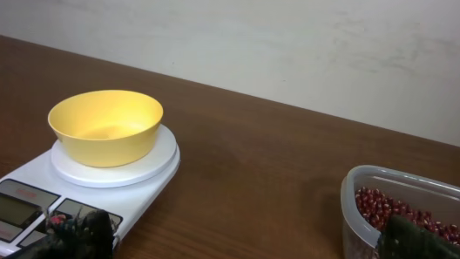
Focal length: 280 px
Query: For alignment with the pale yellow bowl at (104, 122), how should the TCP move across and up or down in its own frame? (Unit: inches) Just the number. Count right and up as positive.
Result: [-7.6, -3.2]
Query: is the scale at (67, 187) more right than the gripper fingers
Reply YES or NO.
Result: NO
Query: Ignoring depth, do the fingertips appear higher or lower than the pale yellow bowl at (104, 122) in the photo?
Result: lower
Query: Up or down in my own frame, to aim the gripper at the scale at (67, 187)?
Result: down
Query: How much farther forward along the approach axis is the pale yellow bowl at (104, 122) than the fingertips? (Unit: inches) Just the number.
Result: 10.4
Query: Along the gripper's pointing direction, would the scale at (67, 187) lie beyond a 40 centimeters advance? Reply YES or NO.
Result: NO
